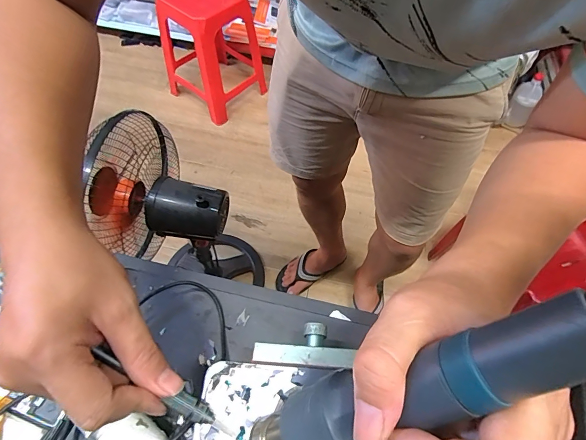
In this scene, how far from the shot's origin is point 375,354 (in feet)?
0.482

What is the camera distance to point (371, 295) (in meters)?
1.087

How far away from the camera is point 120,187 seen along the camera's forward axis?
698 millimetres

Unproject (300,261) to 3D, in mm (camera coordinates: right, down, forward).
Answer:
(27, 137, 1175)

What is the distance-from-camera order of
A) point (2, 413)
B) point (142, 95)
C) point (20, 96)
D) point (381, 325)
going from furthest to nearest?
1. point (142, 95)
2. point (2, 413)
3. point (20, 96)
4. point (381, 325)

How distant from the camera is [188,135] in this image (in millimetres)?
1446

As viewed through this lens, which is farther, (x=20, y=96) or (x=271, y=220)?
(x=271, y=220)

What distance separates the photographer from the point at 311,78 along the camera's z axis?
552 millimetres

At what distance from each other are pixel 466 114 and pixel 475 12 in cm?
27.9

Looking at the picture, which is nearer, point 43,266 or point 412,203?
point 43,266

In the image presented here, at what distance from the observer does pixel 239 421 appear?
262 mm

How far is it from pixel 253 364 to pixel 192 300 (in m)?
0.125

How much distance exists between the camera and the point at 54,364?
0.200 metres

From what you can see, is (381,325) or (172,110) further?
(172,110)

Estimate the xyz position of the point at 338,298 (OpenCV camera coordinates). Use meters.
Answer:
(0.153, 0.257, 1.164)

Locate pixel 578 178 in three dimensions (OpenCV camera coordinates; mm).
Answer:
(235, -34, 276)

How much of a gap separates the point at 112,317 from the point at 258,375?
0.116 metres

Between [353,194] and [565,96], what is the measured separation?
1057 mm

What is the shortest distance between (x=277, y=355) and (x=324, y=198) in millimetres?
600

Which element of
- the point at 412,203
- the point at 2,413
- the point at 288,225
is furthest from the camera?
the point at 288,225

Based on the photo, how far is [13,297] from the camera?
0.212 meters

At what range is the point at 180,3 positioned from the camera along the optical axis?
3.890ft

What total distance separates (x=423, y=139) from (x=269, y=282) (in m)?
0.772
